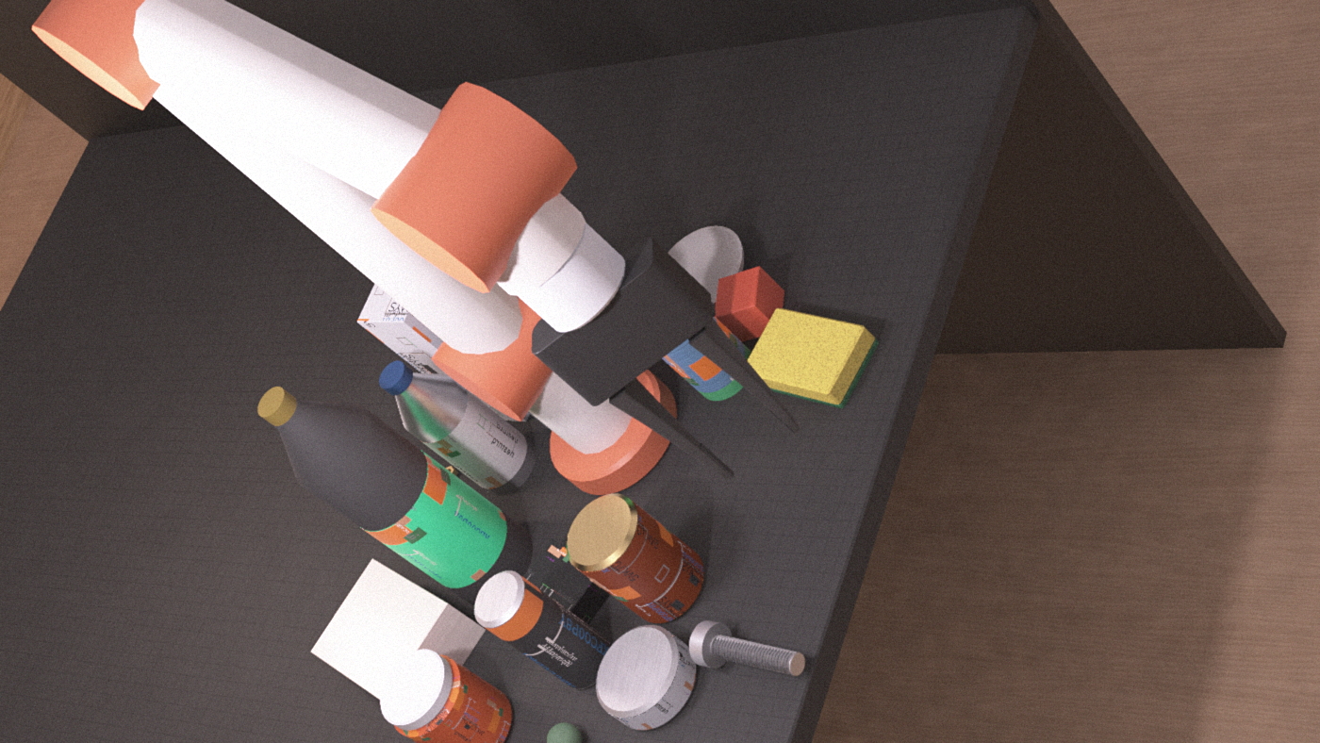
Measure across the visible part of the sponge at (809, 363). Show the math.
Physical size ≈ 7.8 cm
Edge pixels: (801, 398), (821, 317)
Apparent size = √((821 − 801)² + (398 − 317)²) = 83 px
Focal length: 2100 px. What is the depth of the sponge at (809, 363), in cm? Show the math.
Depth = focal length × physical size ÷ apparent size = 2100 × 7.8 ÷ 83 = 197.3 cm
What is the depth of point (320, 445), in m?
1.798
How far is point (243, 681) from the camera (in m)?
2.119
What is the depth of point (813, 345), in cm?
185.4
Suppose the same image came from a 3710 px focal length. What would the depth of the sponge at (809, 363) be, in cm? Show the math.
Depth = focal length × physical size ÷ apparent size = 3710 × 7.8 ÷ 83 = 348.7 cm
